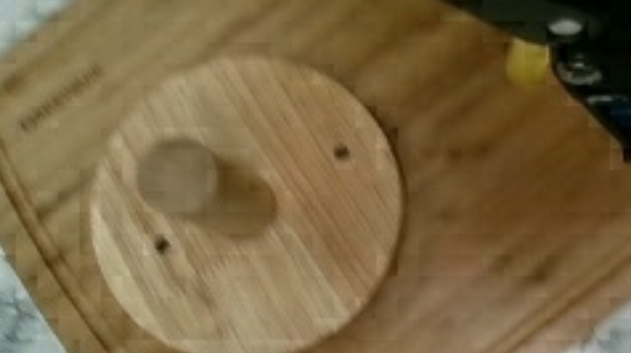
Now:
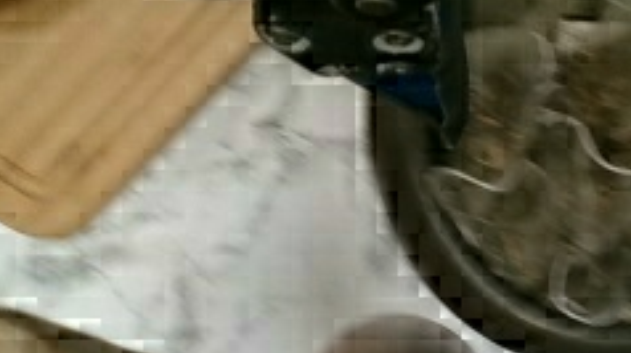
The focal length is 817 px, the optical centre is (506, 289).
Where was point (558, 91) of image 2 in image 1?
out of view
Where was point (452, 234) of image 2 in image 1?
out of view
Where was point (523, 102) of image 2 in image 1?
out of view
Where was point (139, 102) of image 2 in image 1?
out of view
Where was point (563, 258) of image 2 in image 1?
out of view
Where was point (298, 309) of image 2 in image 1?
out of view
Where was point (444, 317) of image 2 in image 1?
out of view
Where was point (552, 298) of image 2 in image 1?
out of view
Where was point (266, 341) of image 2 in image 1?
out of view
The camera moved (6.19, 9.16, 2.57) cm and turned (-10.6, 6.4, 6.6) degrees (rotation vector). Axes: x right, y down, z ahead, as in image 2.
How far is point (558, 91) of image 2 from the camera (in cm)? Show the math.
In image 1: out of view, so can't triangulate
Estimated depth ≈ 24.6 cm
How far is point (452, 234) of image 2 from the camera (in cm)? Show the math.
In image 1: out of view, so can't triangulate
Estimated depth ≈ 25.1 cm
